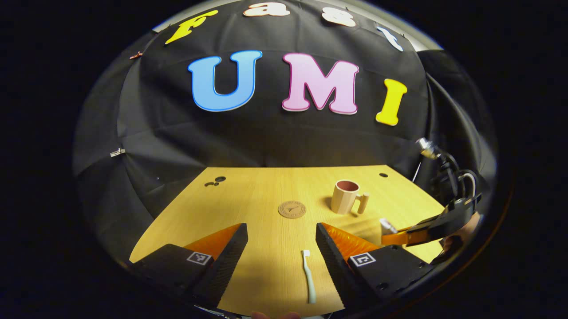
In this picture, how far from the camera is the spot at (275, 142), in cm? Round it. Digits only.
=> 64
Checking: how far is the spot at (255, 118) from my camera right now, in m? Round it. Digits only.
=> 0.56
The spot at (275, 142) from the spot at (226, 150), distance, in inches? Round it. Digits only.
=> 10
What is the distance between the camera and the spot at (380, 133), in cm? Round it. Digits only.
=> 62
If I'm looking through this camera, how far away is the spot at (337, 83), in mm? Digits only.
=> 488
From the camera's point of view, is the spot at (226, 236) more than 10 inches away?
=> No
